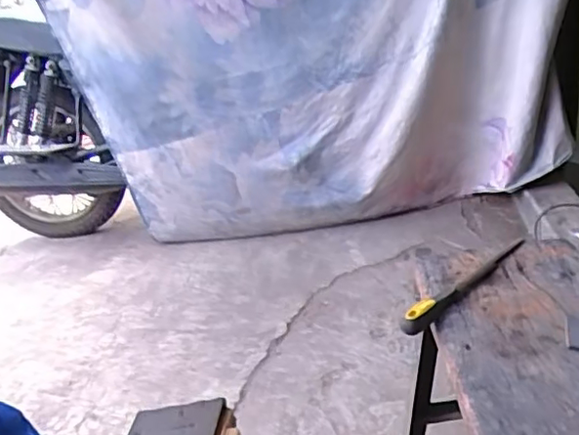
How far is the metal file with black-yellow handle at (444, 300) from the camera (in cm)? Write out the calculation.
Endpoints: (402, 332), (519, 238)
Real size ≈ 21.2 cm
Size in the image = √((519 − 402)² + (332 − 238)²) = 150 px
Focal length ≈ 590 px
Depth = focal length × real size ÷ size in the image = 590 × 21.2 ÷ 150 = 83.4 cm
